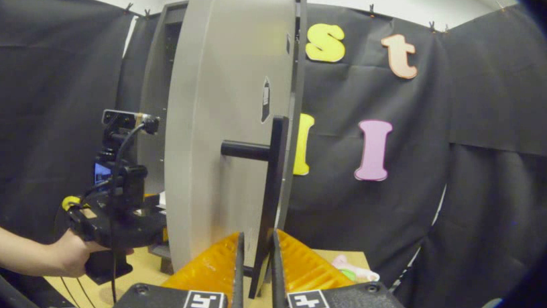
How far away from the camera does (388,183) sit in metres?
0.814

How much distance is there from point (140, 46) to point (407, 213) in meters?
1.654

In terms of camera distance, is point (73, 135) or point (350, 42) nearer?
point (73, 135)

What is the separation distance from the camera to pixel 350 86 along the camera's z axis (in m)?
0.826

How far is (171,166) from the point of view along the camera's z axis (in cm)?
10.2

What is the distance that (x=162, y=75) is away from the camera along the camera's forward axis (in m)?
0.476

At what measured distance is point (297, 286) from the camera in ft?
0.249

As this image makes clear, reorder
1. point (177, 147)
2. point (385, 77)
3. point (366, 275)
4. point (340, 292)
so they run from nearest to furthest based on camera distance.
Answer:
1. point (340, 292)
2. point (177, 147)
3. point (366, 275)
4. point (385, 77)

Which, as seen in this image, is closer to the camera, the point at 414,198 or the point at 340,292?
the point at 340,292

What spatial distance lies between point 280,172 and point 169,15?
2.045 ft

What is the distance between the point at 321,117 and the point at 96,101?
3.408 feet

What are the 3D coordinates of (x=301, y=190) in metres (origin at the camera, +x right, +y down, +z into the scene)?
(0.119, 0.168, 0.866)

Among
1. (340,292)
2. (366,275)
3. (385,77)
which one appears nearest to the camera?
(340,292)

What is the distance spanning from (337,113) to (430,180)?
0.560 metres

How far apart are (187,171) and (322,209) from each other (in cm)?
84.3

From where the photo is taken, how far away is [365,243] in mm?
855

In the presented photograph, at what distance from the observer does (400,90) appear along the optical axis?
785 millimetres

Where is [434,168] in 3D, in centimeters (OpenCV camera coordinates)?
(73.4, 7.5, 77.0)

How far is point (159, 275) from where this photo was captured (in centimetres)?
53.8

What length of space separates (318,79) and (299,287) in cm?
89.5

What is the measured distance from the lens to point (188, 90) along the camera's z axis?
9.5cm

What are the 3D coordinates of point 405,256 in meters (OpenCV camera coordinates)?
(0.699, 0.596, 0.834)
